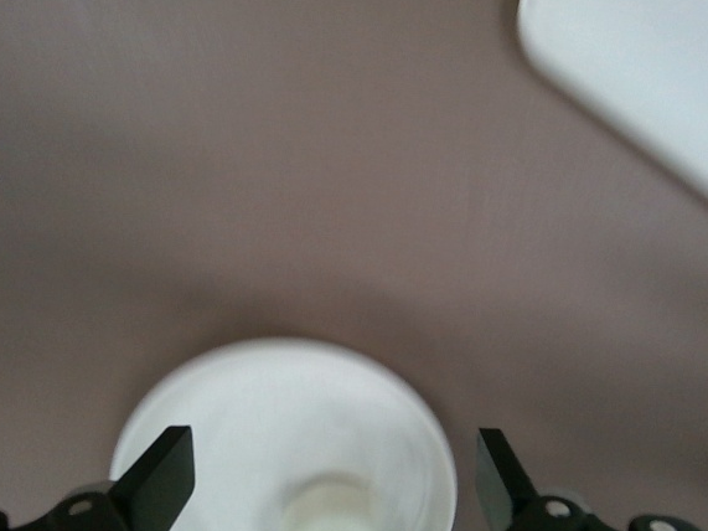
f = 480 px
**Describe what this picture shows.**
A blurry close view of a round white object and part of another white object with a rounded corner on a plain brownish surface, with dark gripper fingers at the bottom edge.

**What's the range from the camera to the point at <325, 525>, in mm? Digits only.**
278

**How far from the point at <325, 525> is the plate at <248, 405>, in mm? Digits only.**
85

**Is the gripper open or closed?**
The gripper is open.

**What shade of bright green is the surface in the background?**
It's brownish, not green.

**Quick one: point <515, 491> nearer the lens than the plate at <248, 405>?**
Yes.

